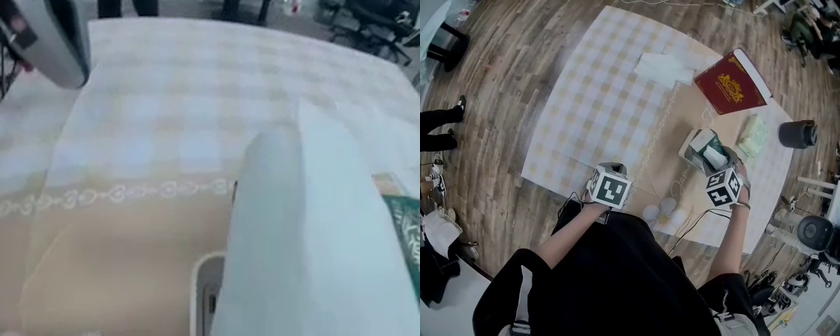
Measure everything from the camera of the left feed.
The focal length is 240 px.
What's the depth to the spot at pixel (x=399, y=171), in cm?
28.9 centimeters.

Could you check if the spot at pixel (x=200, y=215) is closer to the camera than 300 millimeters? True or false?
True.

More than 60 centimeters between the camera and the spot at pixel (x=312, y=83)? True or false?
False.

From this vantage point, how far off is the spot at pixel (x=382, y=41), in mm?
2473 millimeters.

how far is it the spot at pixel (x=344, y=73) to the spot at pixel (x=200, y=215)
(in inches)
16.4 inches.

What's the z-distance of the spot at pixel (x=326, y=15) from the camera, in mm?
2744 millimeters.

